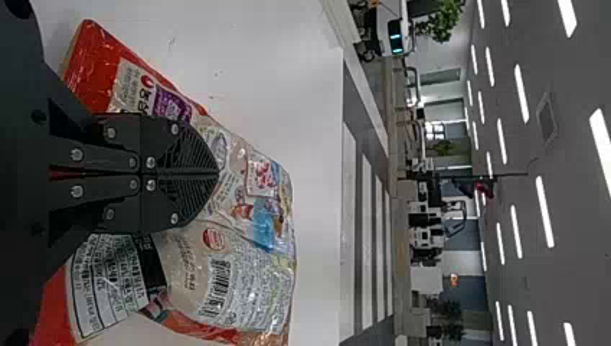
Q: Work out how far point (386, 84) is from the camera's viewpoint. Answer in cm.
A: Point (386, 84) sits about 708cm away.
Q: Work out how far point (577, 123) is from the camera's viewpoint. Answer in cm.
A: Point (577, 123) sits about 406cm away.
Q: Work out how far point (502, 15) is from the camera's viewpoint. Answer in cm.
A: Point (502, 15) sits about 730cm away.
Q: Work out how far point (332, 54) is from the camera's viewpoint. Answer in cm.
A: Point (332, 54) sits about 63cm away.
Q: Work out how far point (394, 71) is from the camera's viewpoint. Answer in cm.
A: Point (394, 71) sits about 774cm away.
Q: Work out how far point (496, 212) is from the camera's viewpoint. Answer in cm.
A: Point (496, 212) sits about 962cm away.
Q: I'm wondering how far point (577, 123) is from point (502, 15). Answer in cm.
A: Straight line: 457cm.
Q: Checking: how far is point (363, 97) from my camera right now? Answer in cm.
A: It's roughly 471cm from the lens.
